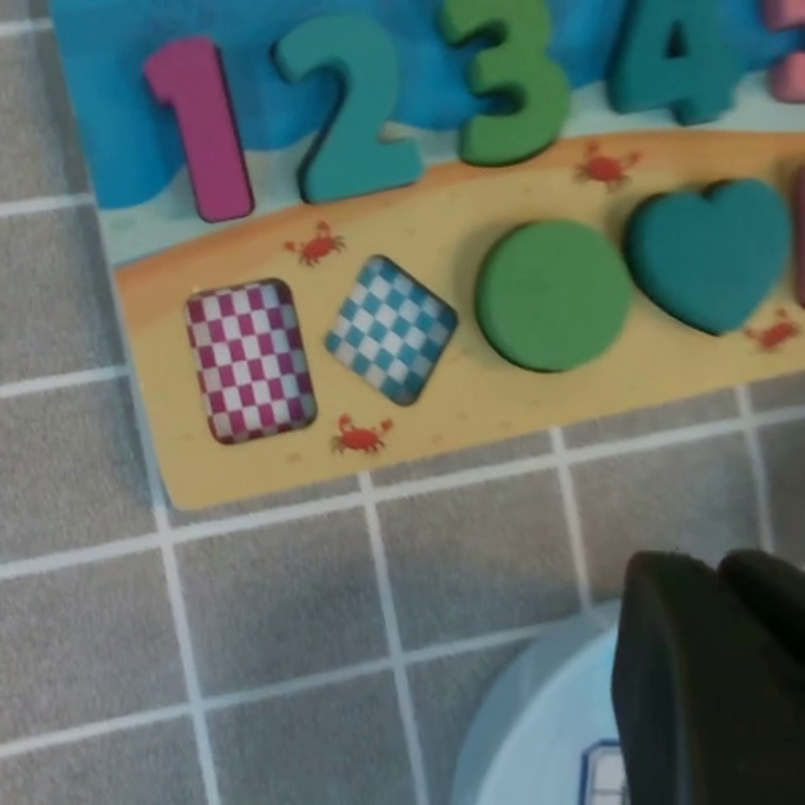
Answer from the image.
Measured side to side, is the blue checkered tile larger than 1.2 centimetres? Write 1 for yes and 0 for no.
1
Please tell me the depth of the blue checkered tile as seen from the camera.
24 centimetres
